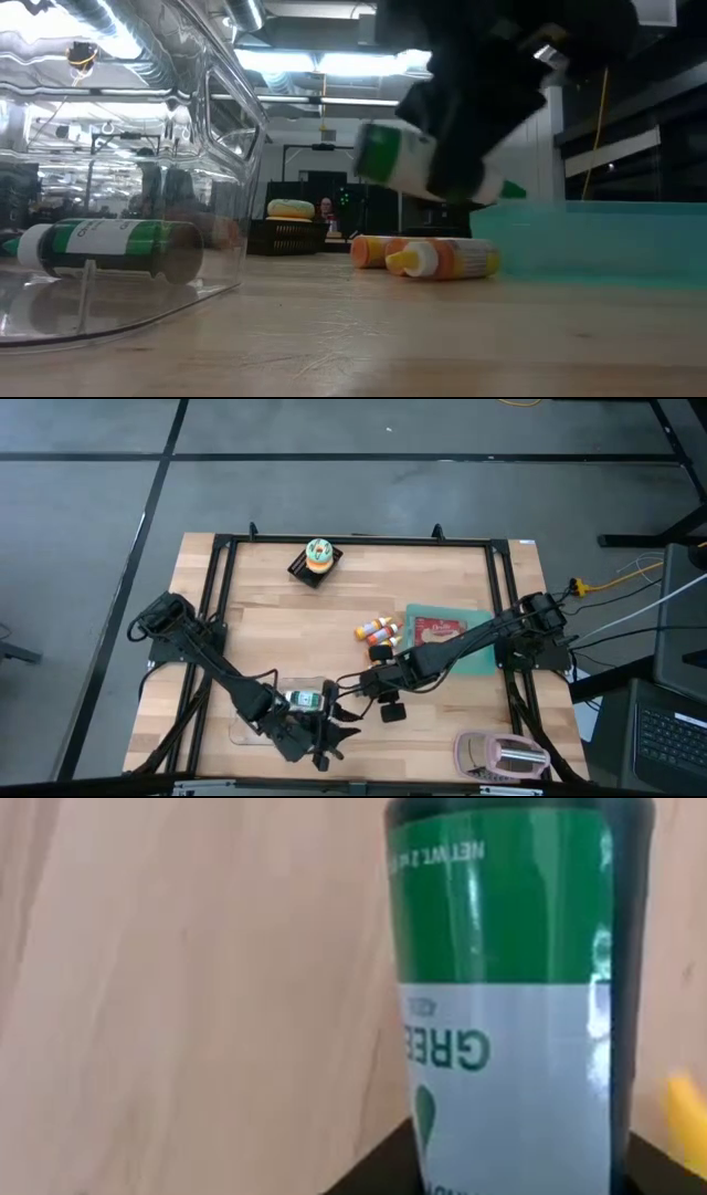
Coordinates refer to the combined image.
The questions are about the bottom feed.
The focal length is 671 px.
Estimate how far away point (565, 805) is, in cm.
6.7
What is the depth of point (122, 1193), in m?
0.157
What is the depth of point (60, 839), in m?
0.175
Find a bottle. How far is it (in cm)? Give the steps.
Location: (517, 1058)
Edges: (410, 1089), (629, 1089)
Span in pixels = 629 − 410 = 219 px
Actual span ≈ 2.5 cm
Depth = focal length × actual span / span in pixels = 671 × 2.5 / 219 = 7.7 cm
